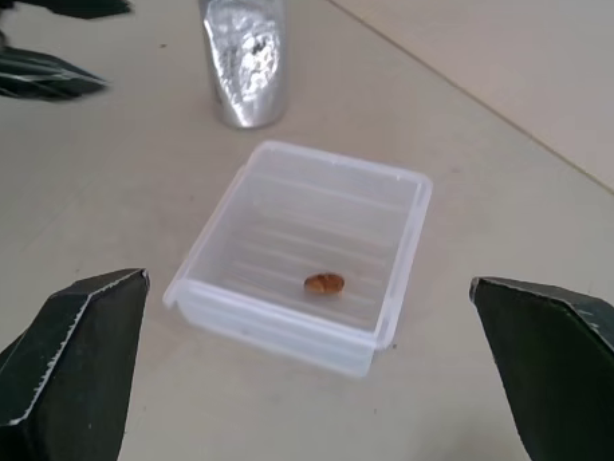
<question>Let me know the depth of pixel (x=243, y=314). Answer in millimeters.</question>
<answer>236 mm.</answer>
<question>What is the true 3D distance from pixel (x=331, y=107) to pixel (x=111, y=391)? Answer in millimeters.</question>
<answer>324 mm.</answer>
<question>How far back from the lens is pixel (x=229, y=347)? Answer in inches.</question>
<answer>10.1 in.</answer>
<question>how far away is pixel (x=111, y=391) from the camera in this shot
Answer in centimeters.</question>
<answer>7.9 cm.</answer>
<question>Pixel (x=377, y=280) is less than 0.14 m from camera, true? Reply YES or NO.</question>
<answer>NO.</answer>
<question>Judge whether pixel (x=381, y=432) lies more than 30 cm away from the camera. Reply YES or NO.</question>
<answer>NO.</answer>
